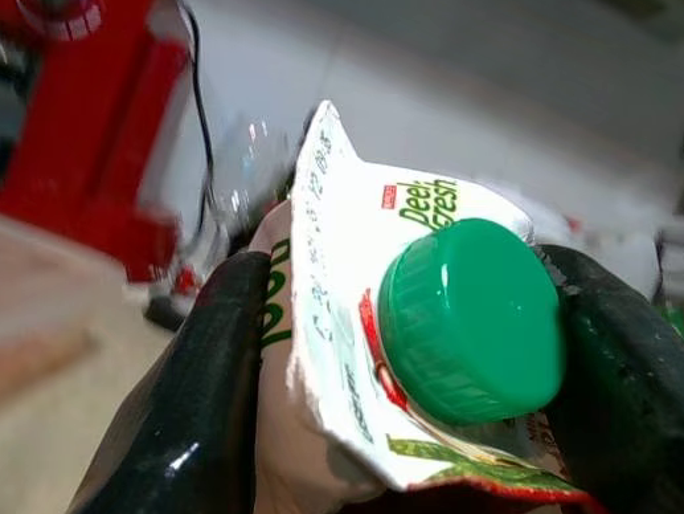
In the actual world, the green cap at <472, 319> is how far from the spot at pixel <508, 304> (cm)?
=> The distance is about 0.7 cm.
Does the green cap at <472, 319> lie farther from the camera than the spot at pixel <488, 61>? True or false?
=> False
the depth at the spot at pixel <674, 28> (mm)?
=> 823 mm or so.
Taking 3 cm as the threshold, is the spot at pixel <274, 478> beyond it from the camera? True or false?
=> True
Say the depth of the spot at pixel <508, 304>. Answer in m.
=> Looks like 0.072 m.
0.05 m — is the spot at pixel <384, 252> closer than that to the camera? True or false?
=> False
